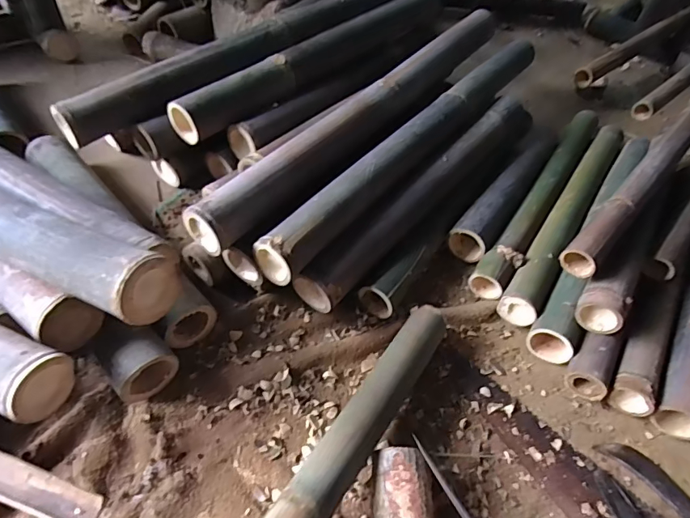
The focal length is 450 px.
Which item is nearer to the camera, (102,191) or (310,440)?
(310,440)

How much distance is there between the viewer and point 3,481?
1.577ft

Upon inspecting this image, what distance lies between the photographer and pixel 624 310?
0.63 meters

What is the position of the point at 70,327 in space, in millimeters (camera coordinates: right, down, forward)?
(-328, 82, 561)

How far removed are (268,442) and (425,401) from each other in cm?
22.2

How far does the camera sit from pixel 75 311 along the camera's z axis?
56.2 cm

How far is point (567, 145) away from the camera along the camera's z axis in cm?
96.8

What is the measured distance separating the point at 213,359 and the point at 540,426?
0.47 meters

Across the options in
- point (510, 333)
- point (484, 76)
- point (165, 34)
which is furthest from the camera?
point (165, 34)

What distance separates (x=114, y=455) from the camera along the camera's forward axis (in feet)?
1.85

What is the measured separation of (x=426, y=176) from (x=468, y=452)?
0.43 m

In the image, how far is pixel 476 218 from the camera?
780 mm

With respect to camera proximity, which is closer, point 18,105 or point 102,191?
point 102,191

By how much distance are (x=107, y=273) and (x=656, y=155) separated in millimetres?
869

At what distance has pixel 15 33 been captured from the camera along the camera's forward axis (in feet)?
4.02

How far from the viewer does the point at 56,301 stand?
1.777ft

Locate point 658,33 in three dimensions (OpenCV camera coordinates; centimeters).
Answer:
(97.1, -69.8, 136.1)

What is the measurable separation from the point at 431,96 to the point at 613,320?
0.58 meters

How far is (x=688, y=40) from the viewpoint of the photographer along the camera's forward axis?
4.381ft

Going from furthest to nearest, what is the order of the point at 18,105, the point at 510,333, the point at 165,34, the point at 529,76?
1. the point at 529,76
2. the point at 165,34
3. the point at 18,105
4. the point at 510,333

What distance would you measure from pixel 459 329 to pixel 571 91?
36.48 inches

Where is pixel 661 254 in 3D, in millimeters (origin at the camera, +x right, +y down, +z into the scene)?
(514, -7, 713)

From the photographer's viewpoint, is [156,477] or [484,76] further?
[484,76]
